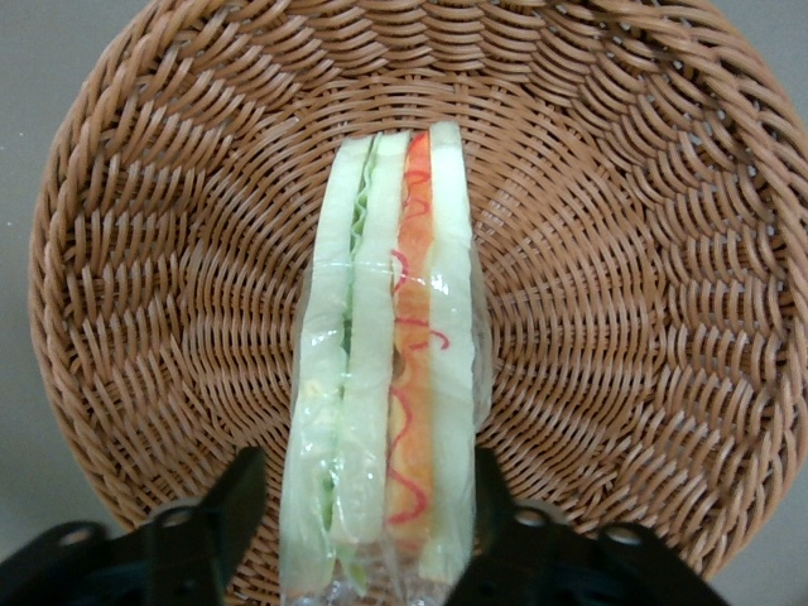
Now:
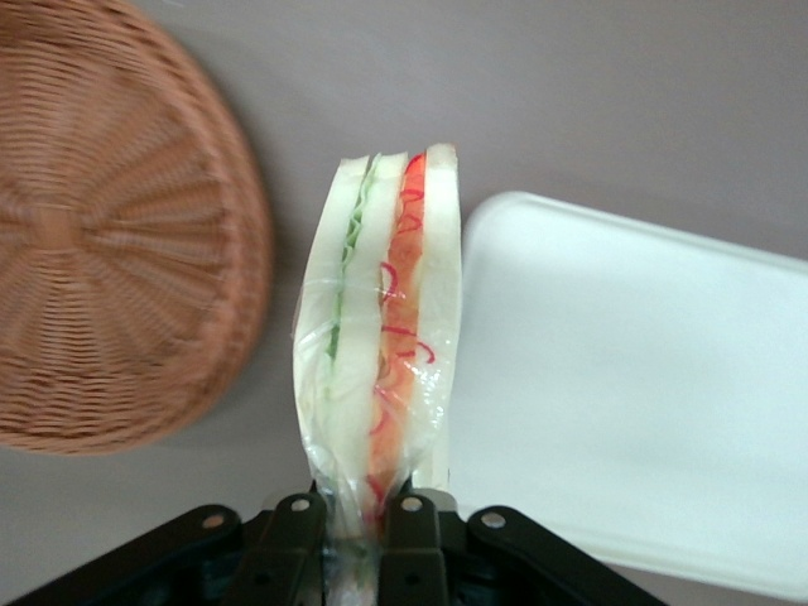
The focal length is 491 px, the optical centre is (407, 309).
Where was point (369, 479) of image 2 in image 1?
moved
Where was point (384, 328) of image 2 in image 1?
moved
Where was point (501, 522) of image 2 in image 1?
on the gripper
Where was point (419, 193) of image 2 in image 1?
moved
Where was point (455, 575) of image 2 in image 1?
on the gripper
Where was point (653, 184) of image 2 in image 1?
out of view
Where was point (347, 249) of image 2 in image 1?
moved
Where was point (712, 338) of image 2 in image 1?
out of view
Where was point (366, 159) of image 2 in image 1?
moved
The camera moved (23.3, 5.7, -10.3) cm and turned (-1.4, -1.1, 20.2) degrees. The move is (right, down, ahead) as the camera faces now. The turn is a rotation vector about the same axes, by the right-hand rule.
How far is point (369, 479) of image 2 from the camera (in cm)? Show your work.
Match in image 1: it moved, so can't triangulate
Depth by eye ≈ 12.6 cm
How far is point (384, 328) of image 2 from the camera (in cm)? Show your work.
Match in image 1: it moved, so can't triangulate
Depth by eye ≈ 14.1 cm
